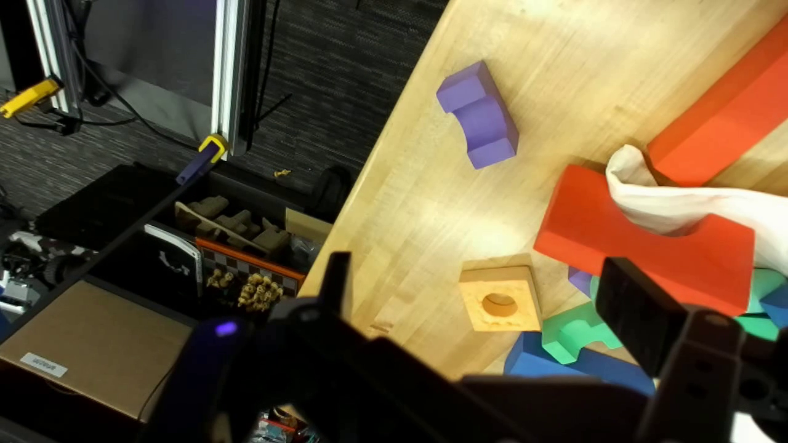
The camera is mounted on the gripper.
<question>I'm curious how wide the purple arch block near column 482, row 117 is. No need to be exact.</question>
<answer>0.04 m</answer>
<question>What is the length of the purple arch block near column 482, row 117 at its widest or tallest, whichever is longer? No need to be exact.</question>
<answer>0.08 m</answer>
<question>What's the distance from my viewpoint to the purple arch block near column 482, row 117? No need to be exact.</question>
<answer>0.38 m</answer>
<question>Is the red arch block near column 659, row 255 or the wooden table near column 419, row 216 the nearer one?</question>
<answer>the red arch block</answer>
